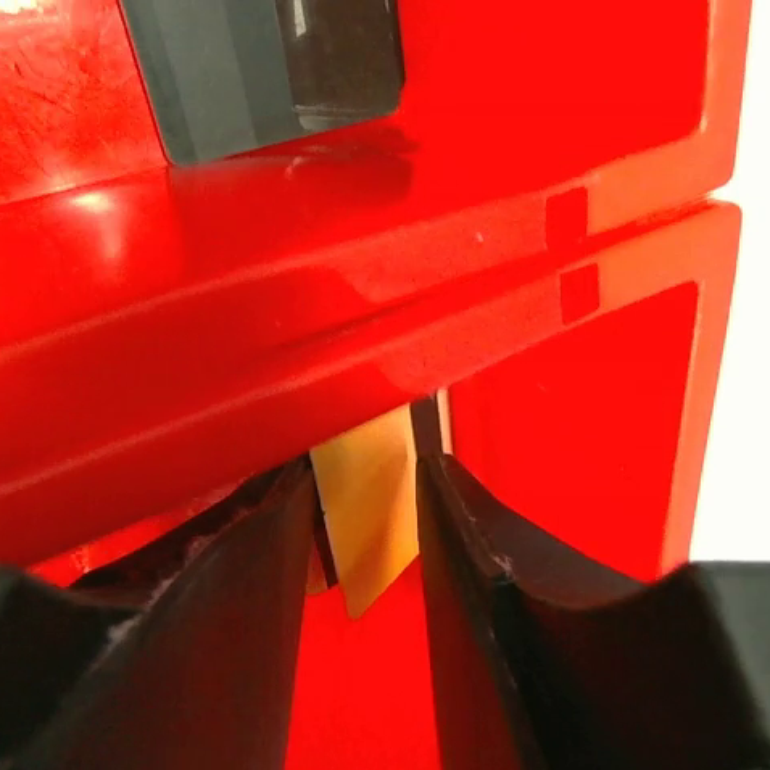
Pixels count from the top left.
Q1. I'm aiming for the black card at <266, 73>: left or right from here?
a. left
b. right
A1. a

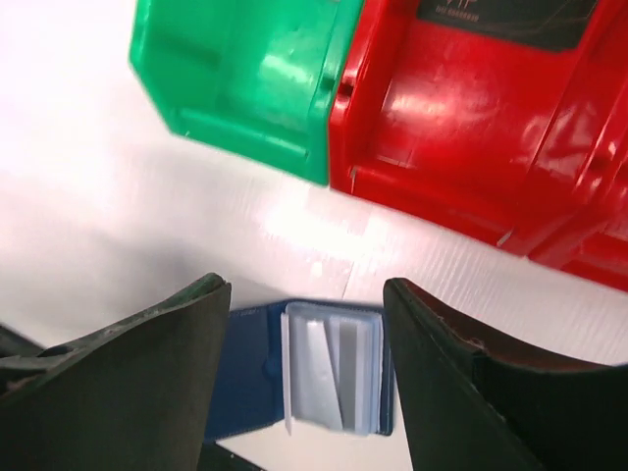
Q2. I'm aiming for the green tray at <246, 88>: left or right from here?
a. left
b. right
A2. a

